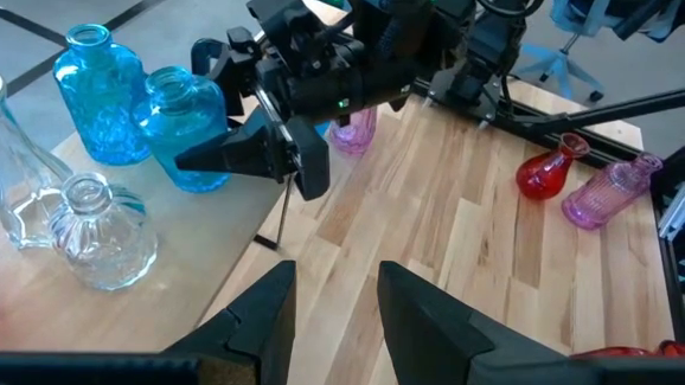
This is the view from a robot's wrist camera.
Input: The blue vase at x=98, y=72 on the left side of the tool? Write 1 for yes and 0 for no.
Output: 1
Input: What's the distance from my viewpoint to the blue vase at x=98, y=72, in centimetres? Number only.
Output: 28.0
